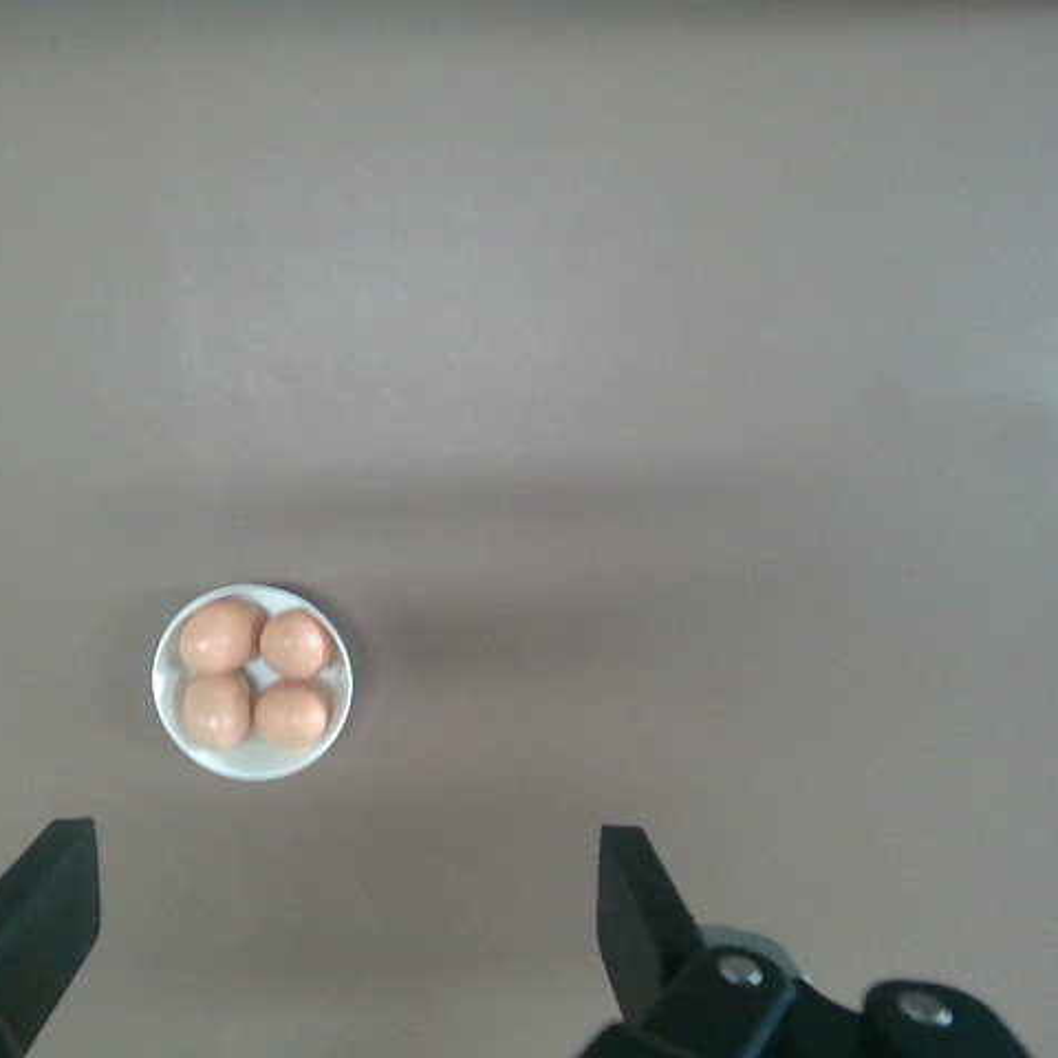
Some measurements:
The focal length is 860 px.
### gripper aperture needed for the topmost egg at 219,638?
46 millimeters

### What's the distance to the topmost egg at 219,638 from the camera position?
501 millimeters

